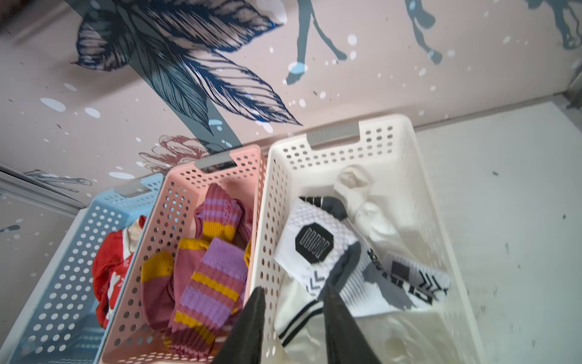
1. If this photo were printed as a transparency, would the pink basket seen at (176,201) appear on the right or left when viewed face-up?
left
2. If an object sitting exactly at the photo's centre swapped places with the pink basket seen at (176,201), which way would that object move, left or right?
left
3. Which side of the image centre has room free of the white basket seen at (406,151), right or left?
left
